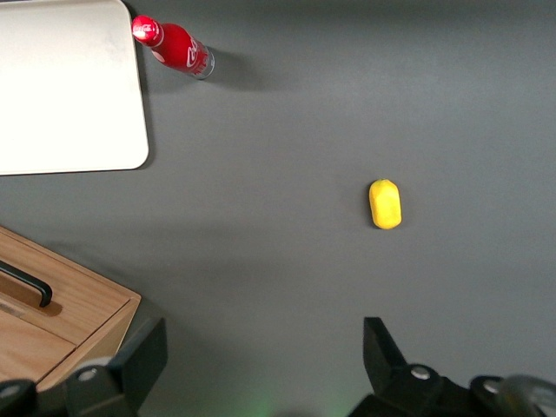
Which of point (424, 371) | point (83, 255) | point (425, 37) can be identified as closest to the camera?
point (424, 371)

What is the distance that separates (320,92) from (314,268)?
0.977ft

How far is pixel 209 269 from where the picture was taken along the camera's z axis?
1.995 ft

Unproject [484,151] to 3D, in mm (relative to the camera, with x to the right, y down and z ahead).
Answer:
(327, -93, 538)

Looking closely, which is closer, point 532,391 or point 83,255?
point 532,391

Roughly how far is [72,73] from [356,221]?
1.740ft

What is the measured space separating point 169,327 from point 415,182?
52.1 centimetres

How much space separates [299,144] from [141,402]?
1.557 ft

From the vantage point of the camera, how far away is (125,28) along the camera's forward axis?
0.522 metres

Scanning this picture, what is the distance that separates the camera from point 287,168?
56.0cm

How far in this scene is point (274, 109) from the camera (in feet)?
1.768

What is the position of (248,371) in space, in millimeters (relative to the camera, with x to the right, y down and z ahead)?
(-65, 318, 652)

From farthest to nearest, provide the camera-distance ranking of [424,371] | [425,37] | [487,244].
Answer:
[487,244] → [425,37] → [424,371]

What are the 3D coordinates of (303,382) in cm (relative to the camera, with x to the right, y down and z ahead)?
(4.2, 34.1, 65.2)

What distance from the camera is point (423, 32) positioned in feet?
1.650

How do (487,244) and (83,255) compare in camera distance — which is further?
(83,255)

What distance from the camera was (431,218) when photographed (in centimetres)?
56.6

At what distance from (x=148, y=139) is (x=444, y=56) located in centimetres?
49.1

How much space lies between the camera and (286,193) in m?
0.569

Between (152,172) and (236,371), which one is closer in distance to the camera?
(152,172)

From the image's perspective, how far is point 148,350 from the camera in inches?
4.81

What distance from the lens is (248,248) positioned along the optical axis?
1.954 ft

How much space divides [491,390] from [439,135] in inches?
20.39
